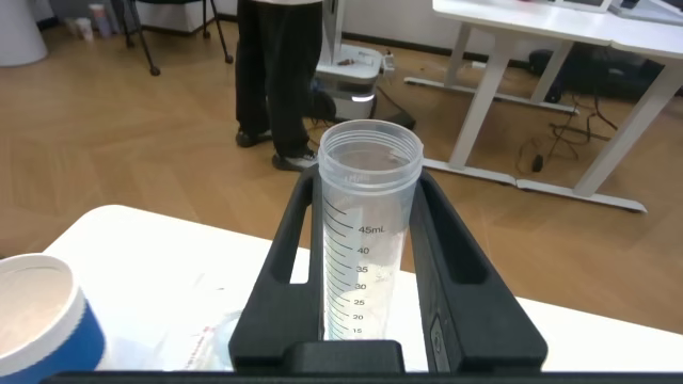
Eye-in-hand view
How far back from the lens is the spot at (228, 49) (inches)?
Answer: Maybe 101.2 in.
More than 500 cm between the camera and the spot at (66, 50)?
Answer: Nope.
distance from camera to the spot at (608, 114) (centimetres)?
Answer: I'd estimate 235.4 cm.
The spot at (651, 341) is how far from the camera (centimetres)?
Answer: Approximately 33.1 cm.
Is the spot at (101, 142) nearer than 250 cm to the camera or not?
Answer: Yep.
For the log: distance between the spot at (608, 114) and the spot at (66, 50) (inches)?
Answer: I'd say 146.5 in.
